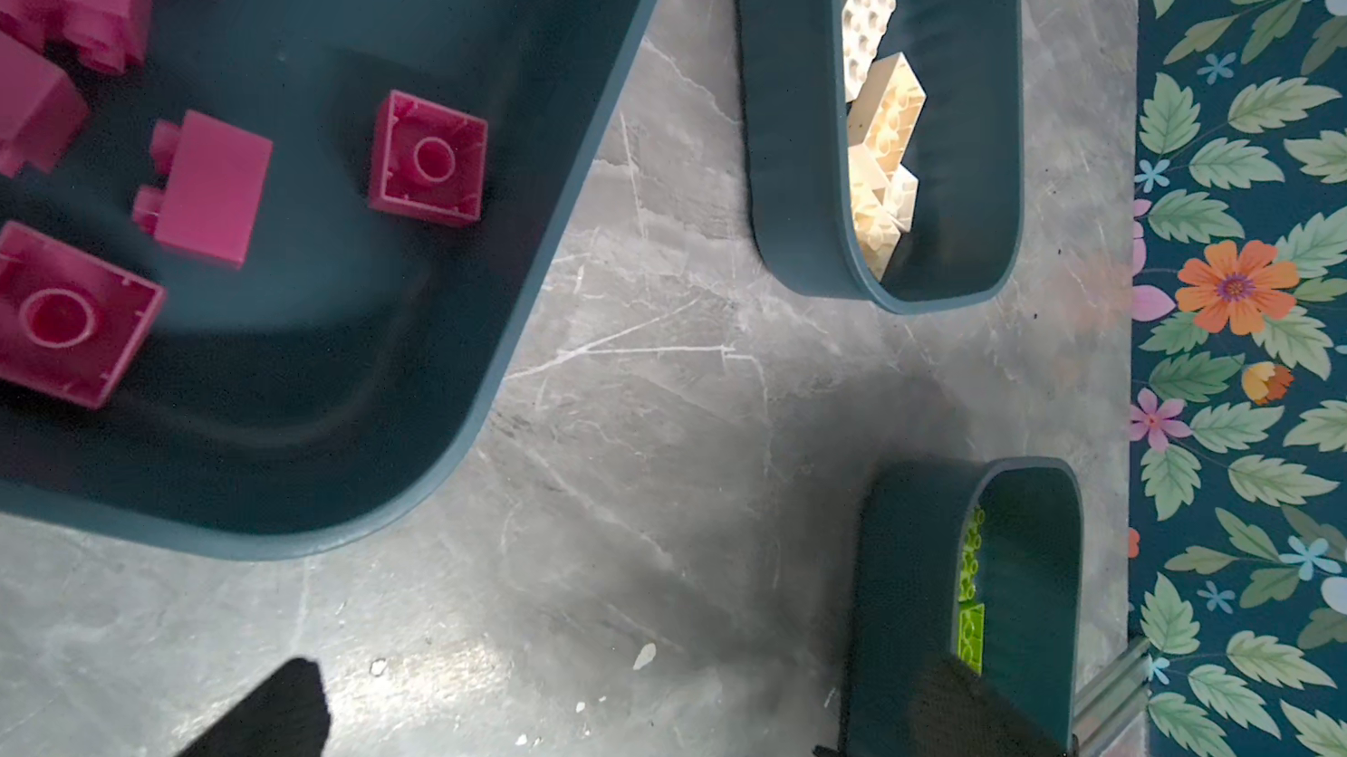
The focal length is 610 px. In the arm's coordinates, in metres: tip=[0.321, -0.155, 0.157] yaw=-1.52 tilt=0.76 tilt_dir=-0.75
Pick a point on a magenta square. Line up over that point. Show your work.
Magenta square: pixel (49, 323)
Where the gripper would land: (390, 515)
Offset right in the image ≈ -0.086 m
Offset up in the image ≈ 0.059 m
Image right, in the arm's axes = (cos(yaw), sin(yaw)) = (cos(-1.52), sin(-1.52)) = (0.051, -0.999)
Image up, in the arm's axes = (-sin(yaw), cos(yaw)) = (0.999, 0.051)
Move = offset right × image right + offset up × image up = -0.086 × (0.051, -0.999) + 0.059 × (0.999, 0.051) = (0.055, 0.089) m
Goal = tip + move = (0.321, -0.155) + (0.055, 0.089) = (0.376, -0.066) m
Distance to move = √(0.055² + 0.089²) = 0.105 m
Lined up before the move (within 0.02 m)? 0.105 ≥ 0.02, so no
